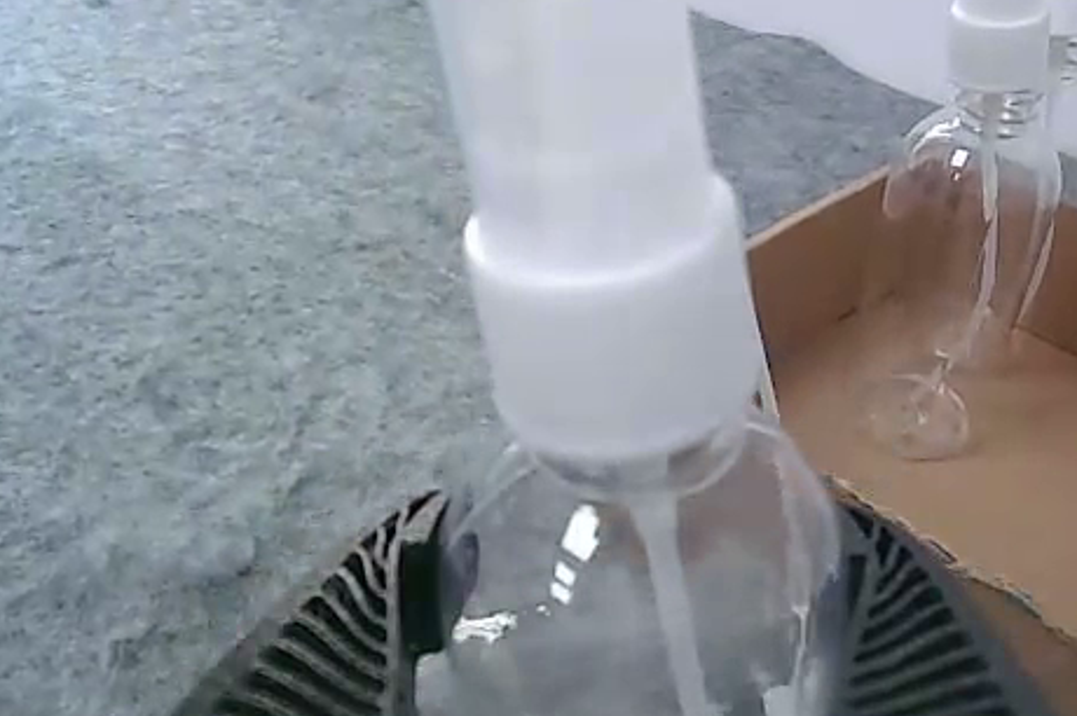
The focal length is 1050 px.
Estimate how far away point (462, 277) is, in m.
0.359
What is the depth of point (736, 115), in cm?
47.2
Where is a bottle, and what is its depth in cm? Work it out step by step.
Location: (975, 179)
Edges: (901, 157), (1056, 204)
Size in pixels = sqrt((1056 - 901)^2 + (204 - 157)^2) = 162 px
Physical size: about 4.0 cm
Depth = focal length * physical size / size in pixels = 1050 * 4.0 / 162 = 25.9 cm
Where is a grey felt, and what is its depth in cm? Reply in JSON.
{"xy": [179, 349], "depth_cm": 31.8}
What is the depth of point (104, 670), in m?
0.230
